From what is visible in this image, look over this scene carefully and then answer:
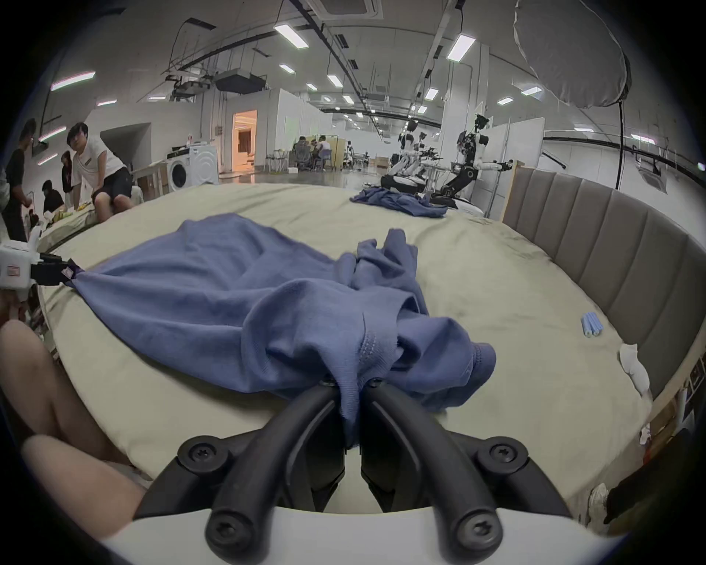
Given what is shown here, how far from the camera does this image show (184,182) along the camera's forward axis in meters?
2.046

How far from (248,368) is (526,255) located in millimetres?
754

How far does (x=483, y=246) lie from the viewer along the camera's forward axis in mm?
509

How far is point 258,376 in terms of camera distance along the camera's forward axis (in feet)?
0.387

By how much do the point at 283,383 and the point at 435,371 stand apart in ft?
0.305

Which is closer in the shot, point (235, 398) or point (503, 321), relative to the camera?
point (235, 398)

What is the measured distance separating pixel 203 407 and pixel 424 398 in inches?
6.38

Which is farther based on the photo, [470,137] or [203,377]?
[470,137]

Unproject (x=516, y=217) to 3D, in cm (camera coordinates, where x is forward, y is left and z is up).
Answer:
(80.3, -81.3, 32.8)

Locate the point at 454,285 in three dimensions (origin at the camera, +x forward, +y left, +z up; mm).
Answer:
(309, -162, -5)

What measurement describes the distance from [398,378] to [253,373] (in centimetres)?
9.1

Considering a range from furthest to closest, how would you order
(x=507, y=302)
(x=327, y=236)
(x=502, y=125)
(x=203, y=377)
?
(x=502, y=125), (x=327, y=236), (x=507, y=302), (x=203, y=377)

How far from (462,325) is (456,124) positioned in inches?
259.23

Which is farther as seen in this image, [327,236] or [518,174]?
[518,174]

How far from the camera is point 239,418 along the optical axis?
114 millimetres

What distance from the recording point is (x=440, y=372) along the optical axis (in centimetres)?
11.1

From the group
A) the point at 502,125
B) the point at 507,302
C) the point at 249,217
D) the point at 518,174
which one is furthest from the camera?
the point at 502,125

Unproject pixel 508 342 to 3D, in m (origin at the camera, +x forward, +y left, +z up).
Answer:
(0.210, -0.196, -0.075)

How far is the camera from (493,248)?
0.510 meters

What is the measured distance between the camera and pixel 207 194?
2.460 feet

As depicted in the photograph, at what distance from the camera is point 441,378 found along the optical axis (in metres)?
0.109

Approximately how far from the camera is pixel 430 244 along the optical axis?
0.446m

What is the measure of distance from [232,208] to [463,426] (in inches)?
27.42
